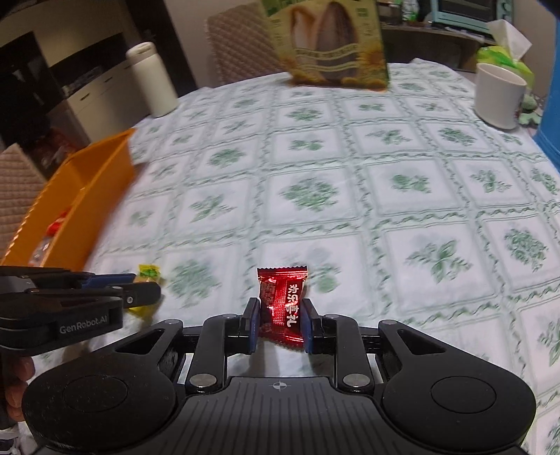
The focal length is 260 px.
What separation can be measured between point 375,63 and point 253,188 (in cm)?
29.7

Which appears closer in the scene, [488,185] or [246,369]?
[246,369]

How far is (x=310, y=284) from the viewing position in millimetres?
188

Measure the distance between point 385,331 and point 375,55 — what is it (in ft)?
1.358

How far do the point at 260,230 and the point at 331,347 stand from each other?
0.151m

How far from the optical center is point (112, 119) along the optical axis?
6.300 ft

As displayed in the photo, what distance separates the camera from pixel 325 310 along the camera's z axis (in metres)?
0.173

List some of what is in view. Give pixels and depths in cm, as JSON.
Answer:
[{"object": "red candy", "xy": [282, 306], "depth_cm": 14.4}]

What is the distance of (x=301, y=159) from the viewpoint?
27.8 cm

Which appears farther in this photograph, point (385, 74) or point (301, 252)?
point (385, 74)

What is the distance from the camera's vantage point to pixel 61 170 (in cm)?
34.7

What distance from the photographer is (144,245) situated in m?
0.252

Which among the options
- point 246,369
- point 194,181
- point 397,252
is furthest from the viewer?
point 194,181

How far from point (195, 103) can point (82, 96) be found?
80.89 inches

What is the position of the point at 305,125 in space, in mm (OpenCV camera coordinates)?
(34, -155, 325)

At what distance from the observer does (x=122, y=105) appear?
203.4 cm

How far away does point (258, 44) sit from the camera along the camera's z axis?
867 mm

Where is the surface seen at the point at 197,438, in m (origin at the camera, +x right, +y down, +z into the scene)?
(-0.016, 0.038, 0.038)
